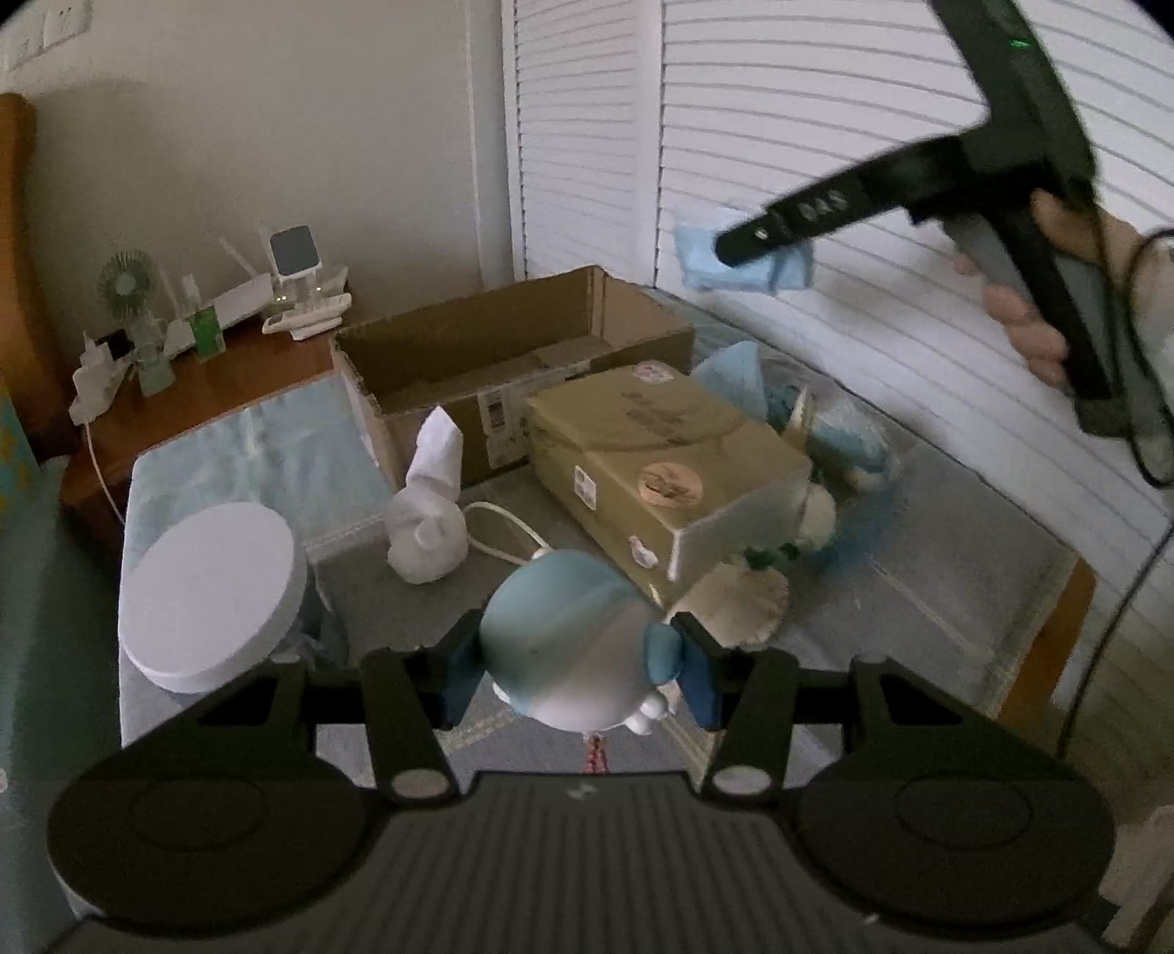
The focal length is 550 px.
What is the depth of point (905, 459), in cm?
35.4
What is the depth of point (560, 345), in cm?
46.0
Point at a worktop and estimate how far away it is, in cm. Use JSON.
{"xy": [976, 529], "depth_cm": 29.7}
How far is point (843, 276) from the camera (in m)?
0.40
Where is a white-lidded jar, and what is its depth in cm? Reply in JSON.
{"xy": [213, 595], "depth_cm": 18.7}
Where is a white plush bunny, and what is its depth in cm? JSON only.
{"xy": [430, 521], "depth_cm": 26.3}
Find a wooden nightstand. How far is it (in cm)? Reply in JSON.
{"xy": [213, 388], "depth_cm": 57.8}
